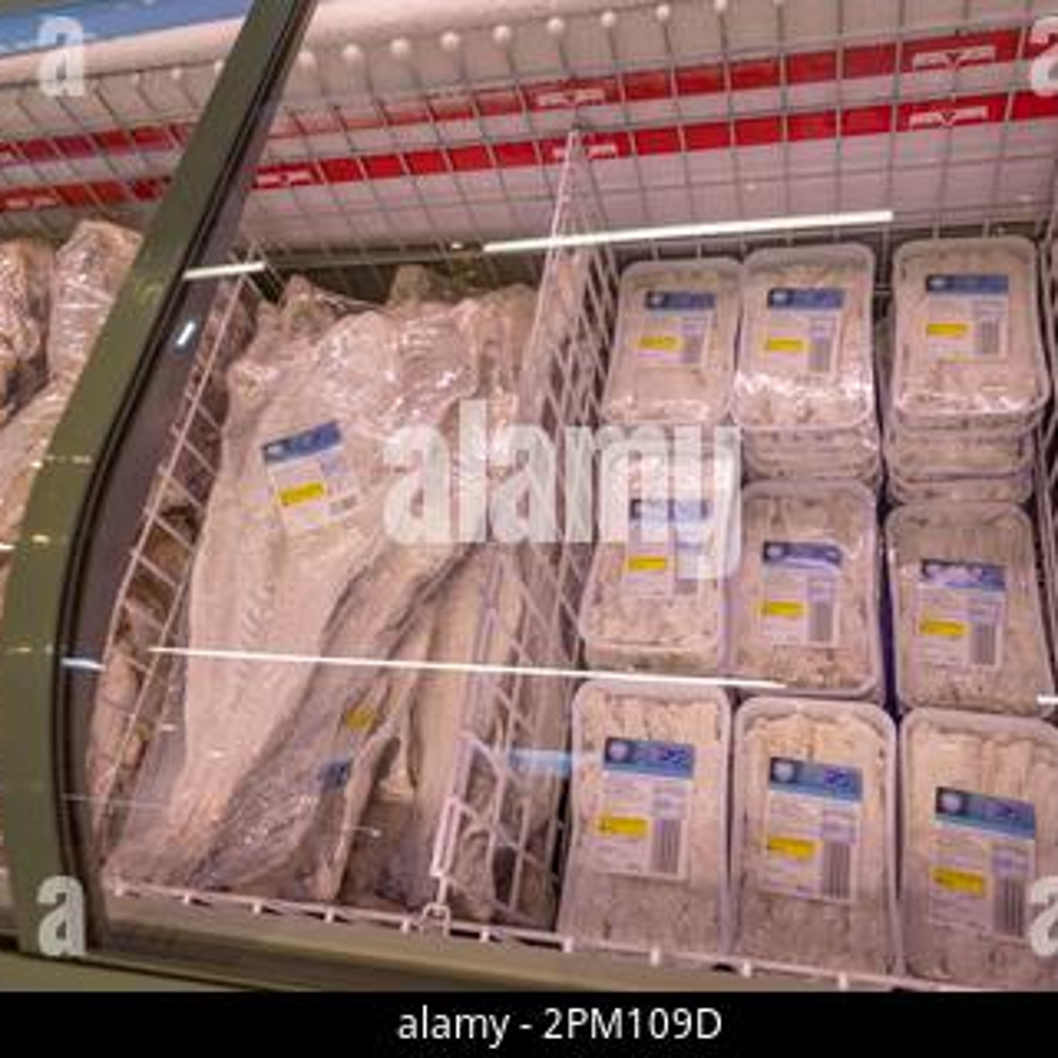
The plastic tray of shredded cod seen at (814, 834) has a width of 4.4 inches.
The physical length of the plastic tray of shredded cod seen at (814, 834) comes to roughly 7.5 inches.
From one end to the other, the stack of fish trays seen at (963, 371) is roughly 8.0 inches.
To fit around the stack of fish trays seen at (963, 371), the fingers should spread 4.8 inches.
